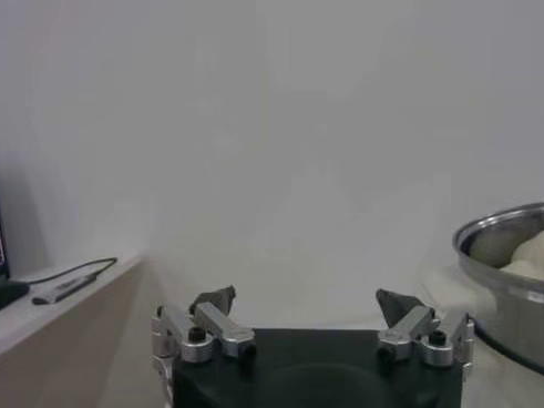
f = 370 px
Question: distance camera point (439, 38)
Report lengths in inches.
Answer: Maybe 23.0 inches.

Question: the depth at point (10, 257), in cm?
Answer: It's 74.6 centimetres away.

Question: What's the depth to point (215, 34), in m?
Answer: Around 0.632 metres.

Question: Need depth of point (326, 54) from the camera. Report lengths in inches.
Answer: Maybe 24.1 inches.

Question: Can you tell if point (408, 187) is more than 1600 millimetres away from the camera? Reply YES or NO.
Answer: NO

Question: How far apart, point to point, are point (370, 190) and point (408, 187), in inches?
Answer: The distance is about 2.6 inches.

